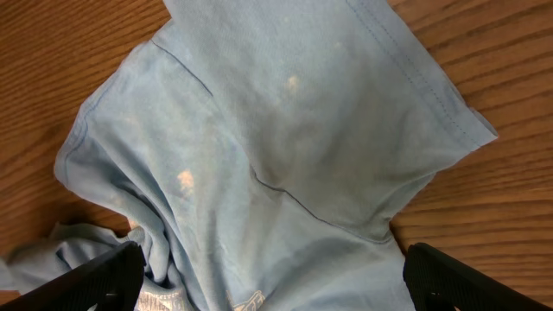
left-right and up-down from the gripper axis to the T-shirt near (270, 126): Left 0.3 cm, up 1.1 cm
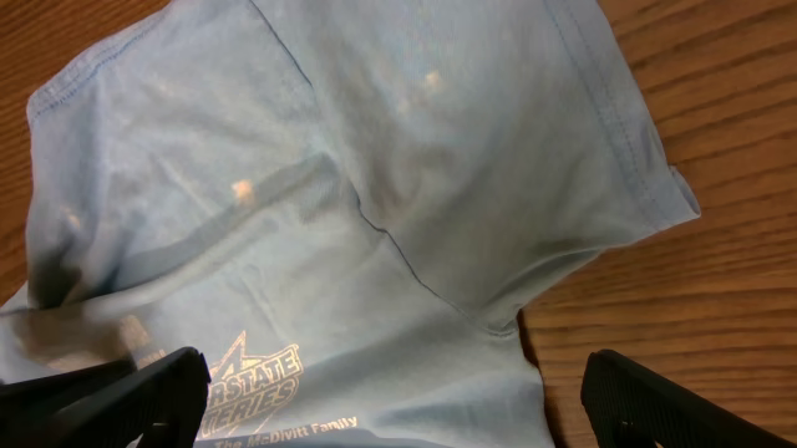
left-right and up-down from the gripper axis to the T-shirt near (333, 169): Left 3.0 cm, up 1.5 cm
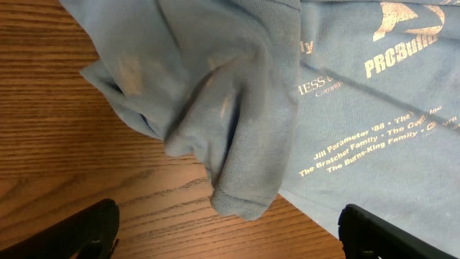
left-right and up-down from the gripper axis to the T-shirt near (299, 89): Right 4.5 cm, up 2.9 cm
